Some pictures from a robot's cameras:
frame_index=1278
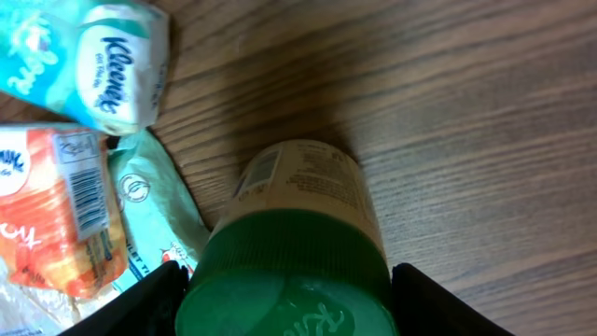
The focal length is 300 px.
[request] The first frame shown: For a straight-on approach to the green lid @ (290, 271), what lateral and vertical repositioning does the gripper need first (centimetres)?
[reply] 0.1 cm left and 2.1 cm up
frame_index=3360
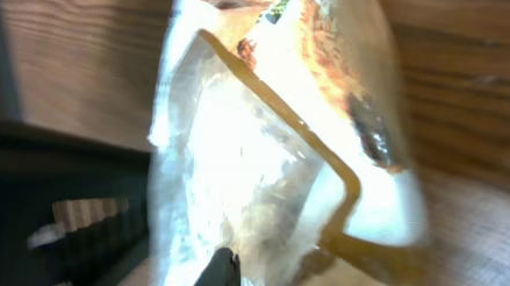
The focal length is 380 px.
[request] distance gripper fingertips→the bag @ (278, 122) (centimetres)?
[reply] 4.5 cm
